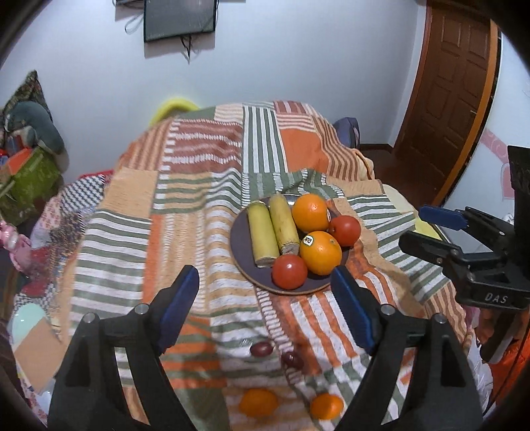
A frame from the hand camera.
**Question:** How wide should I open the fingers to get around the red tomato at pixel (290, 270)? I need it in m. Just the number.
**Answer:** 0.046

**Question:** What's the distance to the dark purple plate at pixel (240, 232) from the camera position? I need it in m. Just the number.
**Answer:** 0.325

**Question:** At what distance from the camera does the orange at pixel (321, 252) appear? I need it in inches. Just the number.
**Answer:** 10.0

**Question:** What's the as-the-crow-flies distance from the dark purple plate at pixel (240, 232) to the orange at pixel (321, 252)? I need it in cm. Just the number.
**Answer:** 13.4

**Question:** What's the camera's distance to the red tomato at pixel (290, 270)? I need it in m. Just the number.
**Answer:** 0.250

